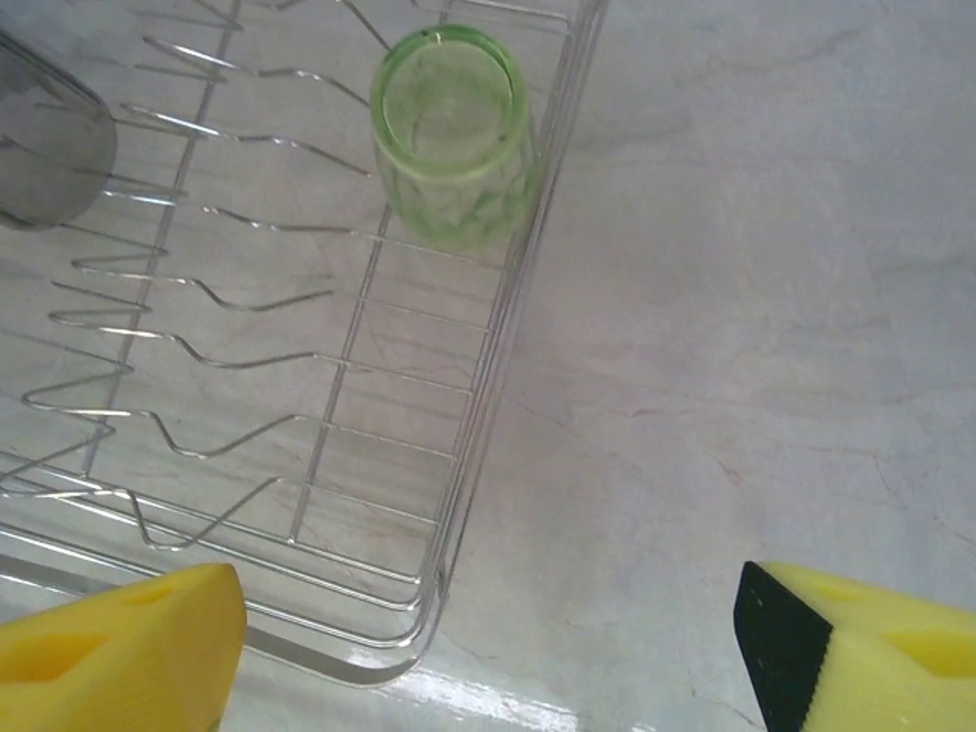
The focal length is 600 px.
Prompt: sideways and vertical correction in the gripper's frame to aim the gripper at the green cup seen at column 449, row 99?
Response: left by 1.4 centimetres, up by 6.4 centimetres

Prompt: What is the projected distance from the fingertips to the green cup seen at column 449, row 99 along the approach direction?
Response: 16.3 centimetres

